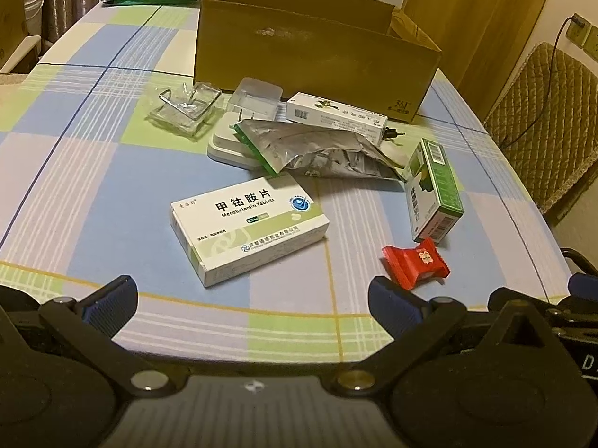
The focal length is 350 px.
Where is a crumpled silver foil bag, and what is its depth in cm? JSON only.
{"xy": [318, 151], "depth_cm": 31.3}
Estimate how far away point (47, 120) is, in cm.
36.8
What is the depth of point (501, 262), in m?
0.334
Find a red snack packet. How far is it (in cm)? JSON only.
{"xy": [417, 263], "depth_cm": 28.4}
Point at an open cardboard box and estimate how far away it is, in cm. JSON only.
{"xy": [315, 53], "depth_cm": 42.2}
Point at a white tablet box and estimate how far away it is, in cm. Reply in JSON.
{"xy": [249, 234], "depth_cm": 27.6}
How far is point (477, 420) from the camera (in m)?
0.041
